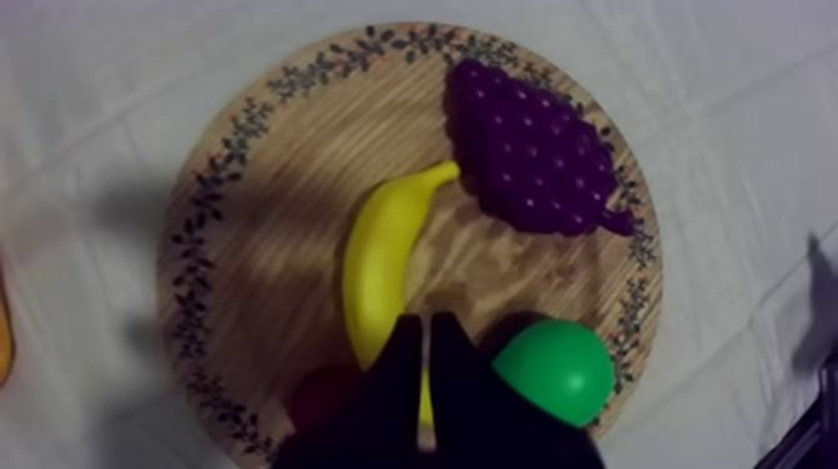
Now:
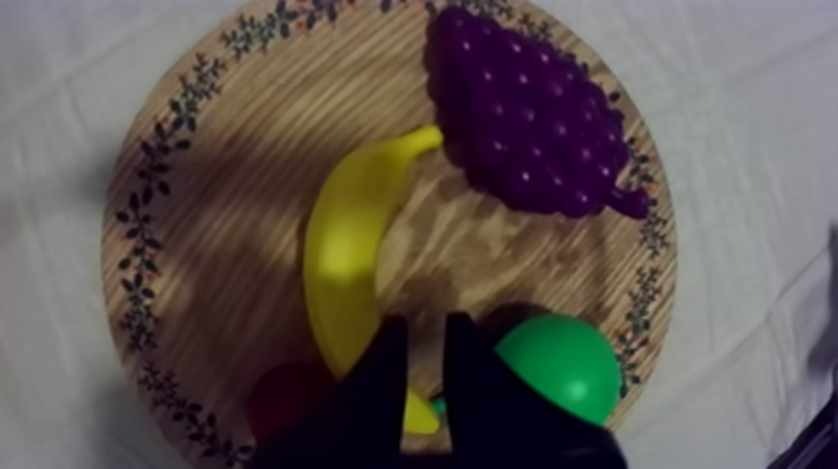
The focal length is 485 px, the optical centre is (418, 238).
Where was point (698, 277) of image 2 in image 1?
[684, 287]
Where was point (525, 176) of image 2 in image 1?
[529, 202]
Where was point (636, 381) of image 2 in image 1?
[629, 378]
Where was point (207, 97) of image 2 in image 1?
[256, 136]
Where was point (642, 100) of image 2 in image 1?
[630, 132]
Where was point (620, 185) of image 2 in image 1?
[610, 207]
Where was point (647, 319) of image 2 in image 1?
[637, 324]
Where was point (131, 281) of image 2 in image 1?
[184, 296]
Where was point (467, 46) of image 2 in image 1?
[480, 94]
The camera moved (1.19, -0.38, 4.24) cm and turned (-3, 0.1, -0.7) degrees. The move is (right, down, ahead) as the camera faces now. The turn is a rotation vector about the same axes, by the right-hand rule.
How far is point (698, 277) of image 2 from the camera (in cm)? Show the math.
In image 1: (684, 287)
Lens distortion: too large to triangulate
Depth by eye ≈ 28.7 cm
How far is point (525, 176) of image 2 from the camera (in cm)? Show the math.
In image 1: (529, 202)
Lens distortion: small
Without the rotation = (529, 202) rotated by (3, -0.1, 0.7) degrees = (529, 178)
Shift in x = 529 - 525 = 4 px, too small to triangulate
Depth by eye ≈ 21.8 cm
